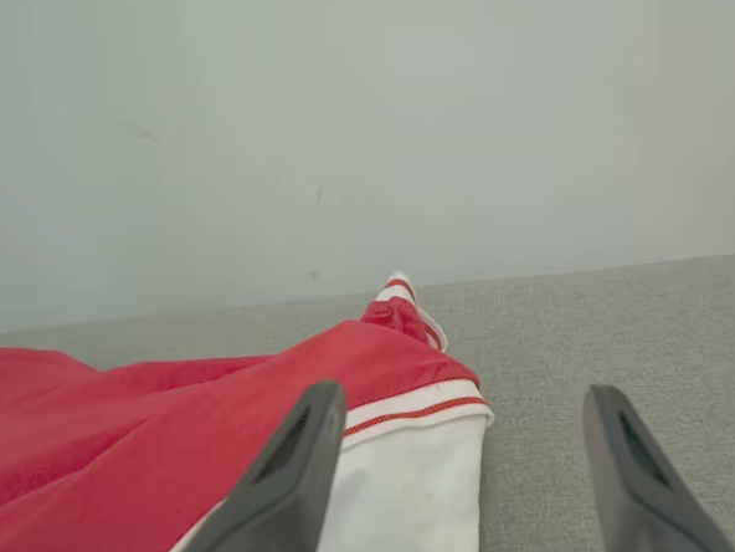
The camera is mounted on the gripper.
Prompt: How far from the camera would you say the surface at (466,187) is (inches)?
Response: 24.9 in

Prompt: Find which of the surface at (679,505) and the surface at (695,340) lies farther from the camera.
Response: the surface at (695,340)

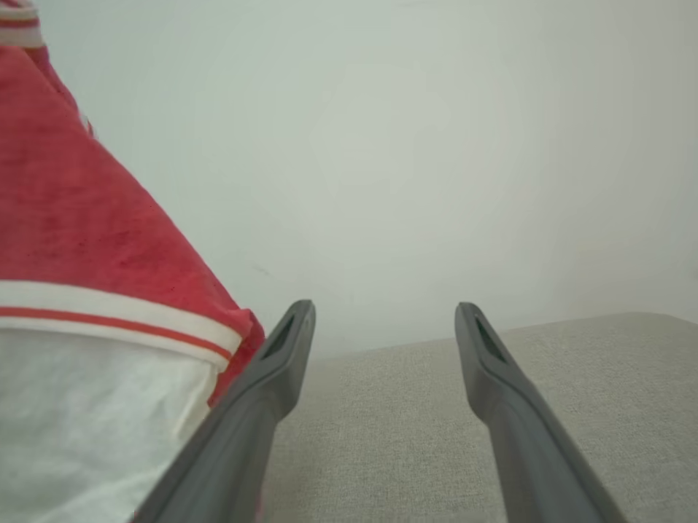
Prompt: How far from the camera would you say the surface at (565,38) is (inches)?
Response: 21.4 in

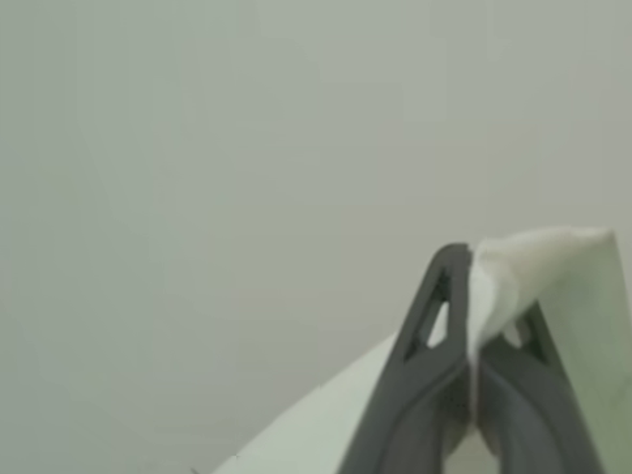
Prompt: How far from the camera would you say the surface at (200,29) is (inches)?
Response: 18.0 in

